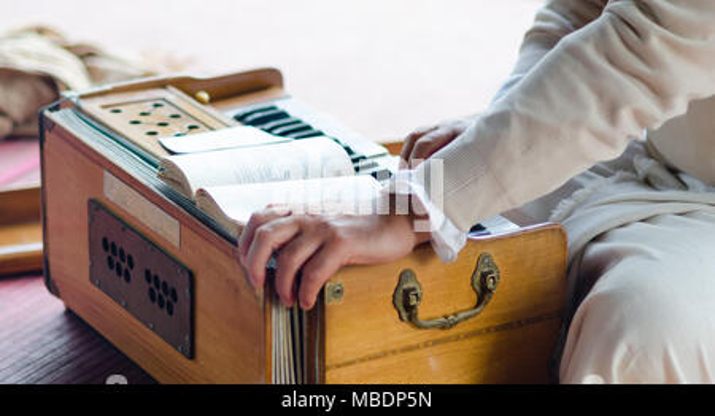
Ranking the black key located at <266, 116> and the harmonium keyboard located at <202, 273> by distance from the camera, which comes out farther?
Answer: My answer is the black key.
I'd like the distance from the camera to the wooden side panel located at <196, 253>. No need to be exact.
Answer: Estimated at 1.4 meters.
